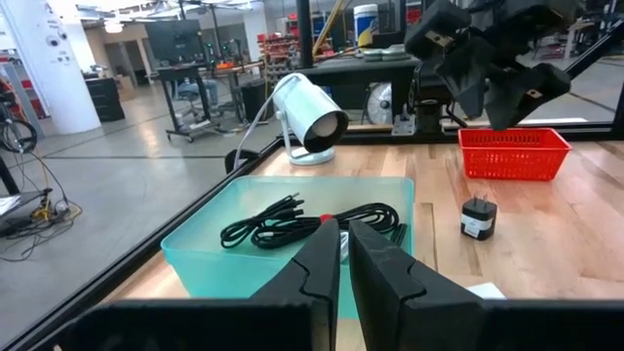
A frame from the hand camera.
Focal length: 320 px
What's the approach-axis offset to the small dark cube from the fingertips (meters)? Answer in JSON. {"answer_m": 0.265}
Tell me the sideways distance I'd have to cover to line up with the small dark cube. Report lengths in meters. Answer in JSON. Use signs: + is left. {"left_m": -0.199}
